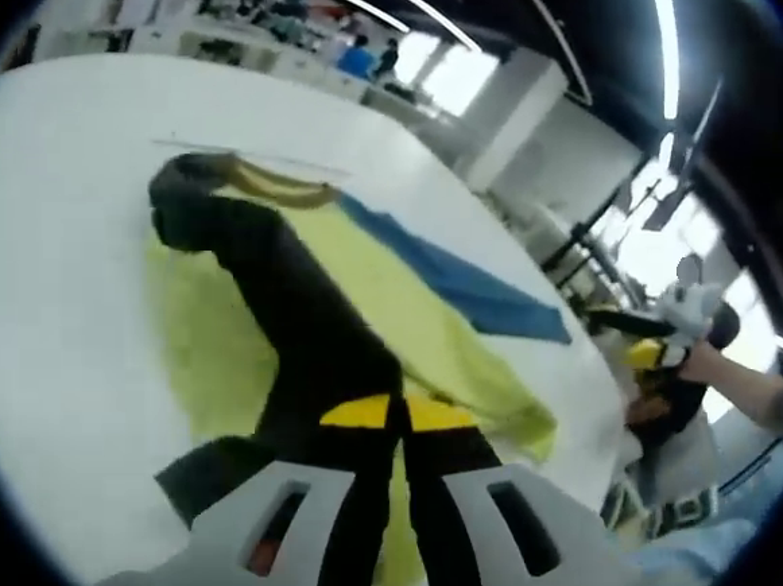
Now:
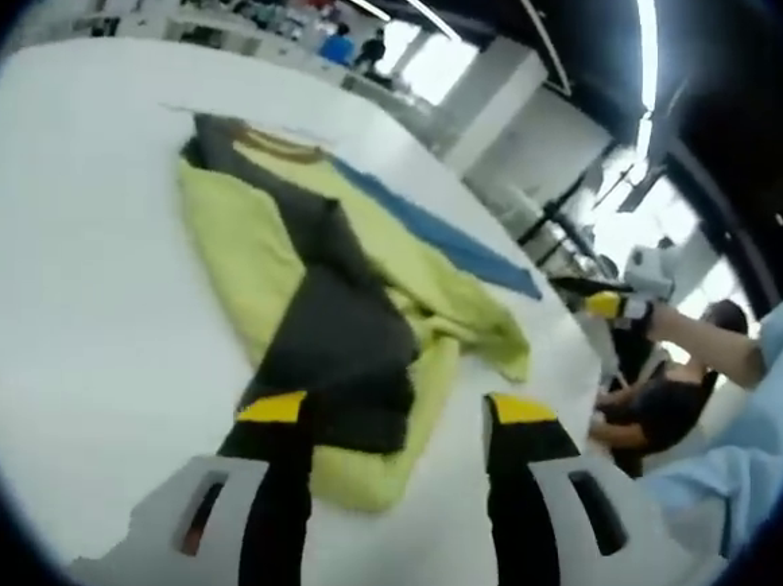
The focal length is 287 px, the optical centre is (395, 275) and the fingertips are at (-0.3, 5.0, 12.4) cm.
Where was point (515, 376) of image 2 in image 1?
[540, 455]
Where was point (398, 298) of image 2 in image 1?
[410, 392]
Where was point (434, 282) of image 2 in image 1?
[454, 361]
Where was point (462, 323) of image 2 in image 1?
[486, 412]
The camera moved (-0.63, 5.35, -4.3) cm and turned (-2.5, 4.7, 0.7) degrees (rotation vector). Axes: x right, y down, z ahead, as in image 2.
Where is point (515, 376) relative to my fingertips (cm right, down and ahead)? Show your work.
Match in image 1: (540, 455)
Lens distortion: too large to triangulate
Depth ~ 26.9 cm
Right of the camera ~ 12.6 cm
Down from the camera ~ 10.6 cm
Offset = (right, down, depth) - fingertips = (12.6, 10.6, 26.9) - (-0.3, 5.0, 12.4) = (12.9, 5.6, 14.5) cm
Is that point where the fingertips would close? no
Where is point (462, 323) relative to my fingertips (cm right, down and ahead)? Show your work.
Match in image 1: (486, 412)
Lens distortion: too large to triangulate
Depth ~ 25.0 cm
Right of the camera ~ 6.1 cm
Down from the camera ~ 4.3 cm
Offset = (right, down, depth) - fingertips = (6.1, 4.3, 25.0) - (-0.3, 5.0, 12.4) = (6.4, -0.7, 12.6) cm
Is that point where the fingertips would close? no
